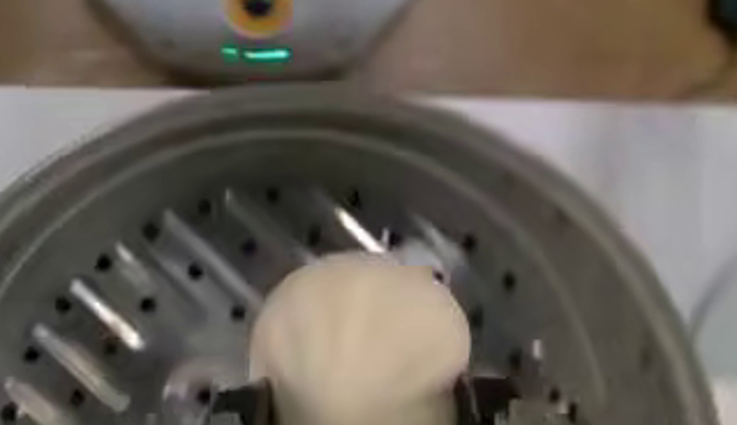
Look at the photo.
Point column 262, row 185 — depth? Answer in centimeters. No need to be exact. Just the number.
32
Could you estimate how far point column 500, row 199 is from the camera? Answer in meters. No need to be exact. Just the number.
0.31
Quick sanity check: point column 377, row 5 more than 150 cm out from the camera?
no
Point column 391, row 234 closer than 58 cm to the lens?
yes
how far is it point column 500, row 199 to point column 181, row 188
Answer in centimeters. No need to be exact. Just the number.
13
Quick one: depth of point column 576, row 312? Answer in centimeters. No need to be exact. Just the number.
32
